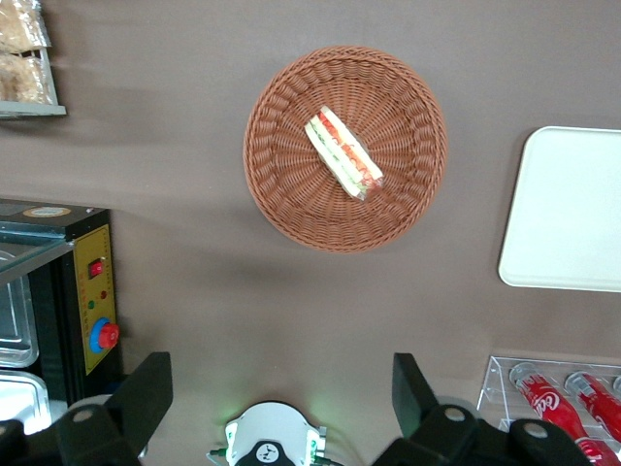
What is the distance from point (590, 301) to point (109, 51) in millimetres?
896

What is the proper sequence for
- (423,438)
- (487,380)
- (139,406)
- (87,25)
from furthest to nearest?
(487,380) > (87,25) > (139,406) > (423,438)

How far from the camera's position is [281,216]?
588 millimetres

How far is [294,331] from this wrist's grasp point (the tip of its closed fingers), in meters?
0.55

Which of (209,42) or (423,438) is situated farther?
(209,42)

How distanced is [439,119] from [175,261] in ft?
1.60

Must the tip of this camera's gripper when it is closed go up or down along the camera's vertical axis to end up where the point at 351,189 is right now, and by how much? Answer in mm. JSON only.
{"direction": "up", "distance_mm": 115}

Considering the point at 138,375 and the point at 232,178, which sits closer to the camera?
the point at 138,375

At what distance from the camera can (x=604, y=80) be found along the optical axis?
0.56 meters

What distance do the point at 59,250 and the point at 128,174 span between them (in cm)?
17.1

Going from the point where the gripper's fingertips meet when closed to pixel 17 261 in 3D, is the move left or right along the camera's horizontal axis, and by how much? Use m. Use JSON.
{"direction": "left", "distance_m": 0.333}

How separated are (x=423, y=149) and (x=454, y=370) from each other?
42.4 centimetres

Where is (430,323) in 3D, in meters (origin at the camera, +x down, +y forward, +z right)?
(0.156, 0.684, 0.213)

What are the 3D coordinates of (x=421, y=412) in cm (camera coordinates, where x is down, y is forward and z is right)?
(5.2, 11.2, 3.2)

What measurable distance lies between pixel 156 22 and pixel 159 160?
0.20 m

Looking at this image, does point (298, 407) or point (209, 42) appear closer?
point (209, 42)

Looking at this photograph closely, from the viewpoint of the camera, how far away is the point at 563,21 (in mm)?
536

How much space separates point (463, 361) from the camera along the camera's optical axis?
705 mm

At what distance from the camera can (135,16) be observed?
550 mm

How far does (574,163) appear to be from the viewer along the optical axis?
1.940 ft

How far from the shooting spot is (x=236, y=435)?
709 mm

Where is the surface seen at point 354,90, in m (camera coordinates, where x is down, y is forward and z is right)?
(-0.219, 0.557, 0.062)

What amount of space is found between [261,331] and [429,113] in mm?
467

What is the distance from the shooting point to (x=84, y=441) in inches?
3.70

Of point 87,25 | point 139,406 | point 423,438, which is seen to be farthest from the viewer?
point 87,25

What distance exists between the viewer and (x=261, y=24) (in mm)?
548

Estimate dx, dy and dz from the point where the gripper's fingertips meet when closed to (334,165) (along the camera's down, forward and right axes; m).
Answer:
(-0.150, 0.345, 0.041)
